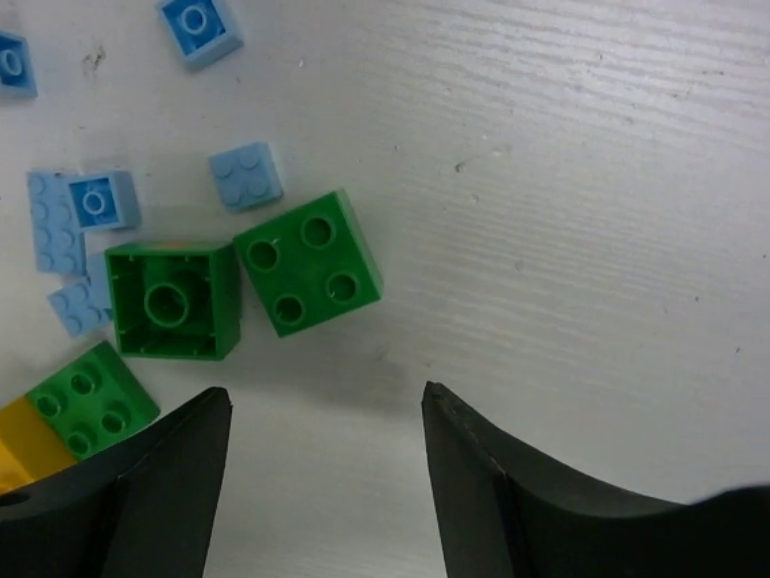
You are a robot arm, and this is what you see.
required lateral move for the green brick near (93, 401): left
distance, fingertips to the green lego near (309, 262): 1.5 in
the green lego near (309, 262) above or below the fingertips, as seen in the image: above
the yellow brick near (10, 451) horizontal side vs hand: left
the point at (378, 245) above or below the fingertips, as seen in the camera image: above
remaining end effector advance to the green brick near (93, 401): 0.5 in
